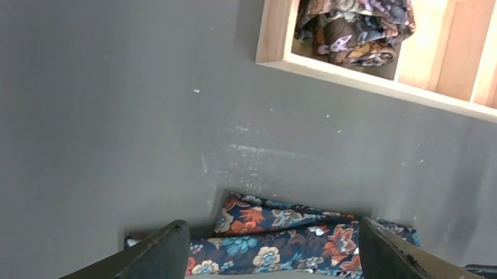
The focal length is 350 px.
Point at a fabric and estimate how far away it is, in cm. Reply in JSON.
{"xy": [371, 12], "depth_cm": 23.6}
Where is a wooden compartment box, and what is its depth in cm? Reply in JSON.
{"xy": [474, 60], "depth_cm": 35.1}
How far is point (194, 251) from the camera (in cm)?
27.7
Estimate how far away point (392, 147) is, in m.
0.39
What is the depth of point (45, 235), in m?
0.26
